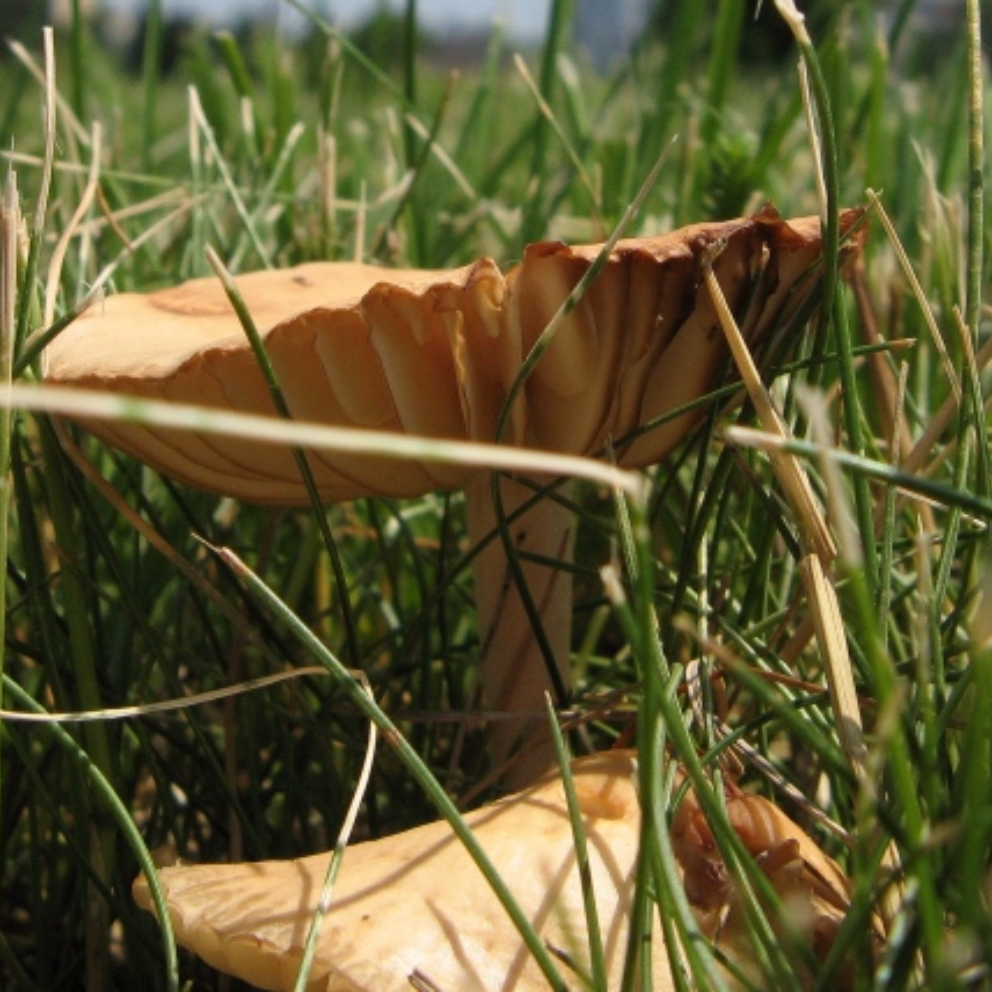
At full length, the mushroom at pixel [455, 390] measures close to four centimetres.
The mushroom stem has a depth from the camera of fourteen centimetres.
